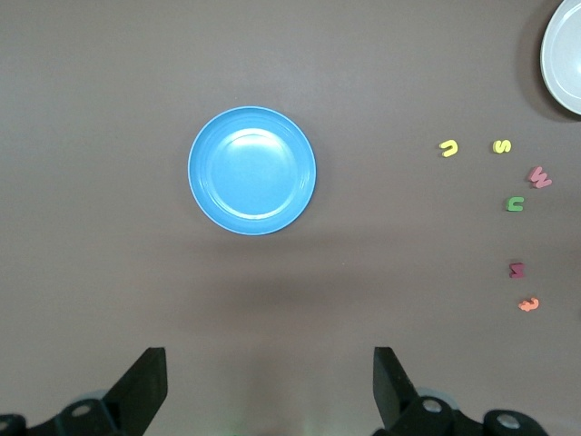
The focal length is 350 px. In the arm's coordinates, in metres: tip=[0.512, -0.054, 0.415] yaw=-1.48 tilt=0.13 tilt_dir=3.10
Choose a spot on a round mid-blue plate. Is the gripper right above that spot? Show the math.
Round mid-blue plate: pixel (251, 163)
Going straight down, the gripper lands at: (291, 205)
Gap right in the picture ≈ -0.062 m
Gap up in the picture ≈ 0.066 m
Picture right, in the arm's axes = (cos(yaw), sin(yaw)) = (cos(-1.48), sin(-1.48)) = (0.091, -0.996)
Picture up, in the arm's axes = (-sin(yaw), cos(yaw)) = (0.996, 0.091)
Move = gap right * picture right + gap up * picture up = -0.062 * (0.091, -0.996) + 0.066 * (0.996, 0.091) = (0.060, 0.068) m
Goal = tip + move = (0.512, -0.054) + (0.060, 0.068) = (0.572, 0.014) m
Distance to move = sqrt(0.060^2 + 0.068^2) = 0.091 m
Lined up (within 0.02 m)? 0.091 >= 0.02, so no
